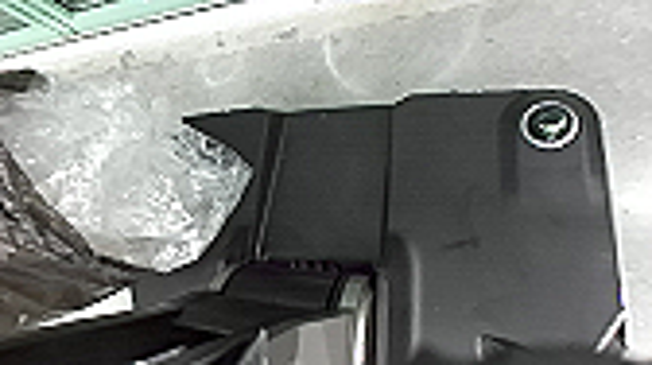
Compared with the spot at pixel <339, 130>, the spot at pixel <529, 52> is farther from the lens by 12 centimeters.
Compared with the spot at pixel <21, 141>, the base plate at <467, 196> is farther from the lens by 10 centimeters.
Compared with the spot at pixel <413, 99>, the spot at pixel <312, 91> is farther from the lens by 35 centimeters.
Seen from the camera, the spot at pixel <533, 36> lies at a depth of 66 centimeters.
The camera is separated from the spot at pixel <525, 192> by 39 centimeters.
